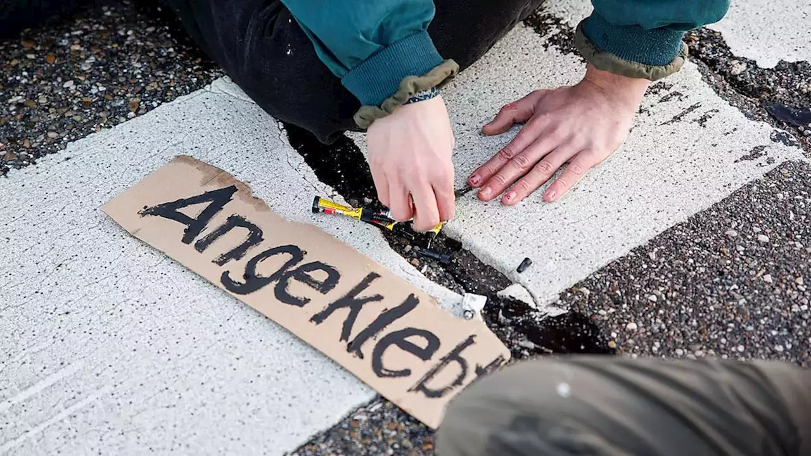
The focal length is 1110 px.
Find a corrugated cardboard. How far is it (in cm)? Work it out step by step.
Location: (310, 285)
Edges: (135, 185), (472, 380)
Apparent size = √((472 - 135)² + (380 - 185)²) = 389 px
Actual size ≈ 36.0 cm
Distance = focal length · actual size / apparent size = 1110 · 36.0 / 389 = 102.7 cm
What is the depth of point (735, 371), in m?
0.808
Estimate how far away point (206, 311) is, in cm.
101.8
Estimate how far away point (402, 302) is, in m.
1.010
